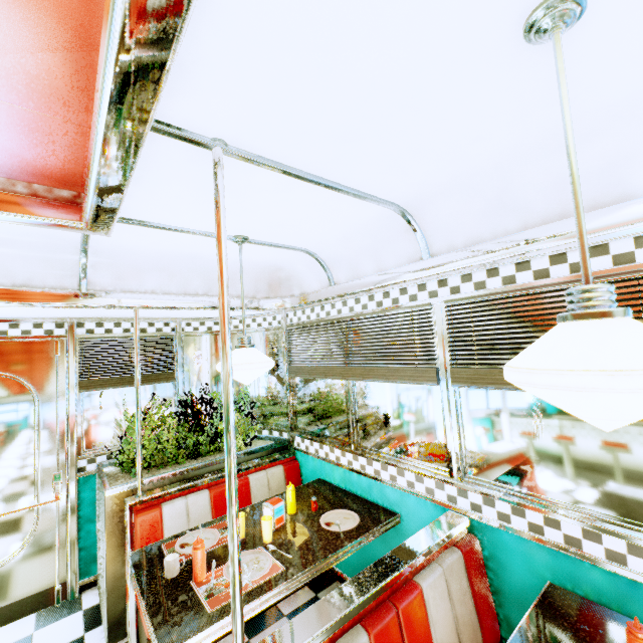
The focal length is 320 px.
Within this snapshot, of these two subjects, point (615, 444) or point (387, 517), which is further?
point (387, 517)

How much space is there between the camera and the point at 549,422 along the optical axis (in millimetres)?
1771

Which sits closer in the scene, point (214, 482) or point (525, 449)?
point (525, 449)

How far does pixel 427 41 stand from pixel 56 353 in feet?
12.6

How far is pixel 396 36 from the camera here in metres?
0.91

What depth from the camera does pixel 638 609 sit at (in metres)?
1.47

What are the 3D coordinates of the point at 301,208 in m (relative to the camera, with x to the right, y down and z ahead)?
(-0.12, -0.70, 1.99)

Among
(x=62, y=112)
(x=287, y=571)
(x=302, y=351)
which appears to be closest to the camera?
(x=62, y=112)

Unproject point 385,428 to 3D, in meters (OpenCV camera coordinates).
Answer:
(0.53, 0.89, 2.68)

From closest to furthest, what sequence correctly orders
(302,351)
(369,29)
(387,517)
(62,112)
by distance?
1. (369,29)
2. (62,112)
3. (387,517)
4. (302,351)

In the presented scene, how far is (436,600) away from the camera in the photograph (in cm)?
168

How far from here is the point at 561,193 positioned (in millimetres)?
1582

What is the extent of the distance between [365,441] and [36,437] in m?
3.10

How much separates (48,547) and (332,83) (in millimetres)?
4381

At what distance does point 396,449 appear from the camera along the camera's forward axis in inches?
102

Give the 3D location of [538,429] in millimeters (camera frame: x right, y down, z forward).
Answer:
(1221, 609, 1813)

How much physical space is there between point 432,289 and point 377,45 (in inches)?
62.8

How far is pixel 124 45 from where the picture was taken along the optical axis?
783mm

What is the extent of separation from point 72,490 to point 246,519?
6.34 ft

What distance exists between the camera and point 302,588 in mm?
3025

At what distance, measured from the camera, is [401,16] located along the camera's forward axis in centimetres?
85

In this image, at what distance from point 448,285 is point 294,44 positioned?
1.67m

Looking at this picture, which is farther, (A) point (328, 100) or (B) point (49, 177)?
(B) point (49, 177)
